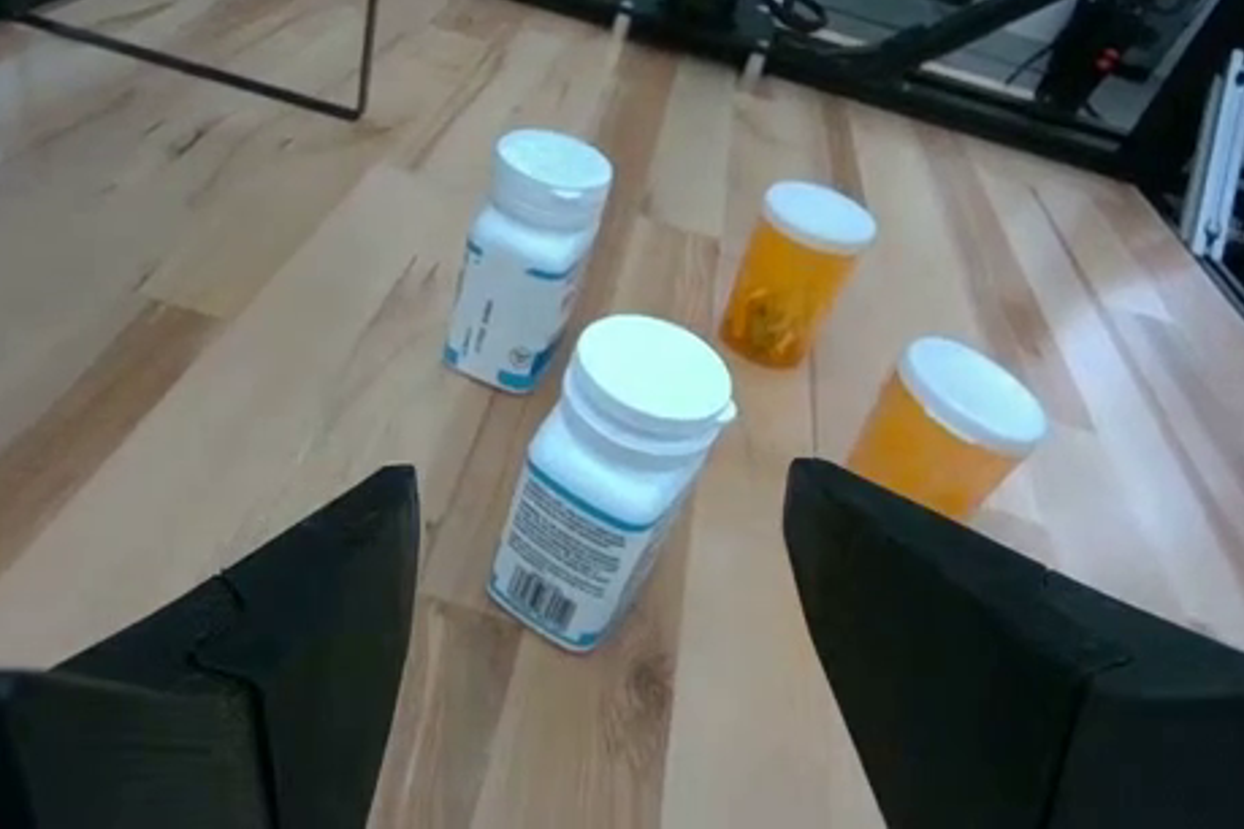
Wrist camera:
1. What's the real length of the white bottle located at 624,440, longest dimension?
90 millimetres
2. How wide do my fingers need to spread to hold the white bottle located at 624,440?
38 millimetres
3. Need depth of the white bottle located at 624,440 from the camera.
203 millimetres
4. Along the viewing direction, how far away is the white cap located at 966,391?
258 millimetres
